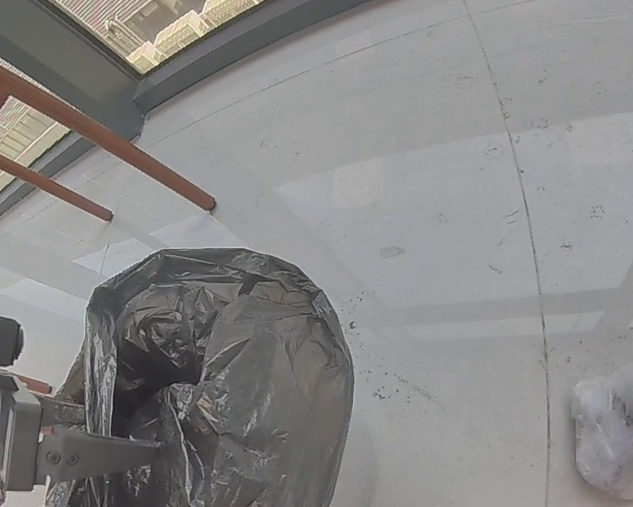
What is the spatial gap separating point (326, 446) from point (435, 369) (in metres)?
0.22

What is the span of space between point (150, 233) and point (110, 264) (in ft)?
0.42

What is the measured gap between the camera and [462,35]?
1.903 ft

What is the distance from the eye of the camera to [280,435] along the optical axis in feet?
0.64

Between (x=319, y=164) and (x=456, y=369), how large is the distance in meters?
0.35

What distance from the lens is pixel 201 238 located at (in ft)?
2.16

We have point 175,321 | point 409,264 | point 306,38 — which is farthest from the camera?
point 306,38

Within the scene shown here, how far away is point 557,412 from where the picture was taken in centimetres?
33.3

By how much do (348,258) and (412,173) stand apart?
138 millimetres

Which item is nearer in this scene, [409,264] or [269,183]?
[409,264]

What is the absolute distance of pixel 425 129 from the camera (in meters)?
0.54

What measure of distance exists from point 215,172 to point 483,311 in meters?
0.52

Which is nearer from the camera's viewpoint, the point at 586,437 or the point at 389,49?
the point at 586,437

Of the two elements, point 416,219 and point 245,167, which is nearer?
point 416,219

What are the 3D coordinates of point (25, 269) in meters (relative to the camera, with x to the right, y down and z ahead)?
(-0.883, 0.019, 1.005)

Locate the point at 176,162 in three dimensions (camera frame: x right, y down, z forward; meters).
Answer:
(-0.289, -0.200, 0.800)

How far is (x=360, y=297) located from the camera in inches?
18.85

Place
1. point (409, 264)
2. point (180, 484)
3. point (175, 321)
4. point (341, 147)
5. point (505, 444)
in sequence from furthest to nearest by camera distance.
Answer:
point (341, 147), point (409, 264), point (505, 444), point (175, 321), point (180, 484)

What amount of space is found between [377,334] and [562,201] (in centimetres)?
25.7

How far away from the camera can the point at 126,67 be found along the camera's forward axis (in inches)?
36.55

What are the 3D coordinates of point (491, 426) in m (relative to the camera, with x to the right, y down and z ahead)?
(0.178, 0.162, 0.354)

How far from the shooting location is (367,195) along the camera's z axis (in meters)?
0.54

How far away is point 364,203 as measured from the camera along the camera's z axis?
53.5cm
